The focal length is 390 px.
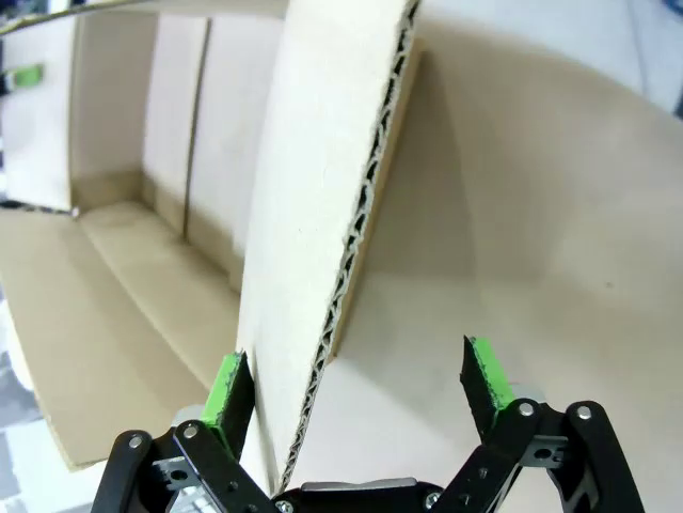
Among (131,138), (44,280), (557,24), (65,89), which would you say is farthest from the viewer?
(131,138)

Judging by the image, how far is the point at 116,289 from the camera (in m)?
0.29

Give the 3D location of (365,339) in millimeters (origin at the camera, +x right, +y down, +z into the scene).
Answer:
(18, 56, 287)

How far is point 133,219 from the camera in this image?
41.5 centimetres

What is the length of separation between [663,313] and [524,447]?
14.1 cm

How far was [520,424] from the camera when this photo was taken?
3.57 inches

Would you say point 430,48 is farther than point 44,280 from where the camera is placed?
No

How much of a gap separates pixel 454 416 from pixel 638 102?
0.745 feet

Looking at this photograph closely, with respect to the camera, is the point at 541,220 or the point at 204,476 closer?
the point at 204,476

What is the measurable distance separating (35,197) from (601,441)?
0.56 metres

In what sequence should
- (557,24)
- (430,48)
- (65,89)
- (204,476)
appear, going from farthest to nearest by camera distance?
(65,89) > (430,48) > (557,24) > (204,476)

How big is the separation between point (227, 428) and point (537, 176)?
18.3 cm

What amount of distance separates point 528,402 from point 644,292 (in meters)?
0.12

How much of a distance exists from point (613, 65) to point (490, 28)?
0.07 meters

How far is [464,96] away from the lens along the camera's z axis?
7.69 inches

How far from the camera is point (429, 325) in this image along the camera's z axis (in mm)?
248

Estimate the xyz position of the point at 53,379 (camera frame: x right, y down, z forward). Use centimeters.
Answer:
(-17.6, 7.0, 18.4)

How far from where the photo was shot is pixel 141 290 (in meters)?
0.30

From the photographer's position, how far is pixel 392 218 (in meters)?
0.25

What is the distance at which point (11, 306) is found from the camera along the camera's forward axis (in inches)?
8.36

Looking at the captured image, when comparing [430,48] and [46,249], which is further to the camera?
[46,249]

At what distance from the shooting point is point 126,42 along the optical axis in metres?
0.35

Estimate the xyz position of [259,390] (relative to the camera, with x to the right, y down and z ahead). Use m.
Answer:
(-0.031, 0.048, 0.141)
